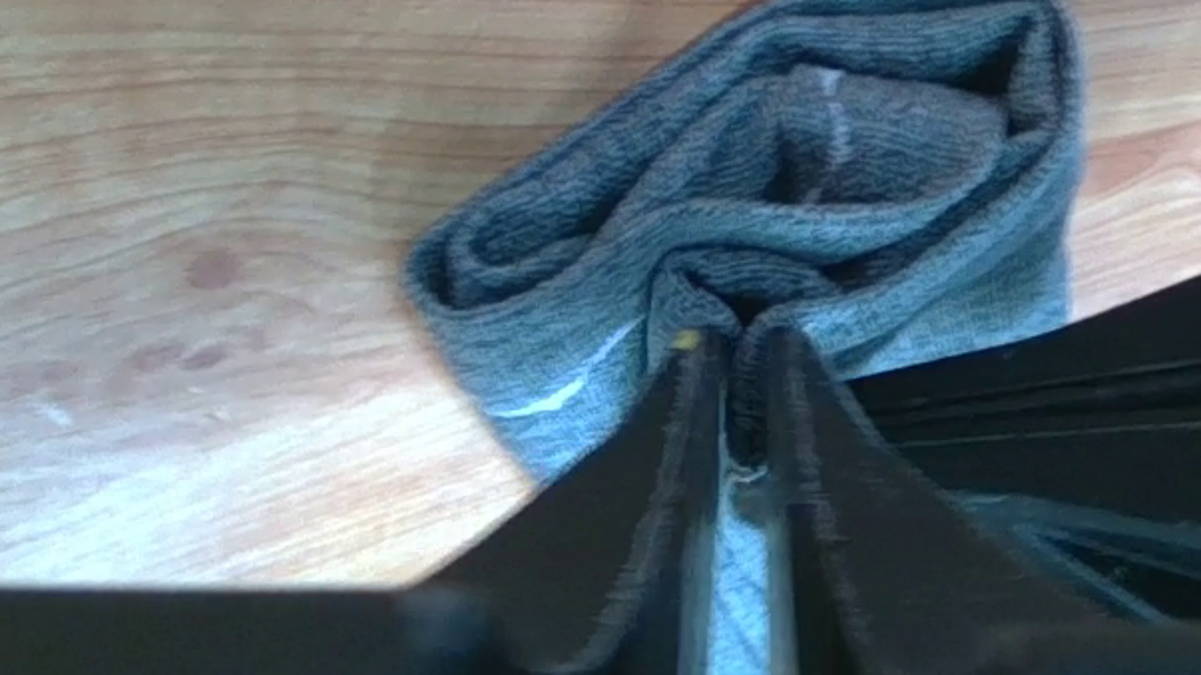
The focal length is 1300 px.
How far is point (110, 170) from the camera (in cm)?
11.7
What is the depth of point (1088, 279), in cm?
27.8
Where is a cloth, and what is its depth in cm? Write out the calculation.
Pixel: (815, 186)
Endpoints: (419, 309), (1080, 114)
Apparent size = sqrt((1080 - 419)^2 + (309 - 114)^2) = 689 px
Physical size: about 8.4 cm
Depth = focal length * physical size / apparent size = 1300 * 8.4 / 689 = 15.8 cm
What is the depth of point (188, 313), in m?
0.132
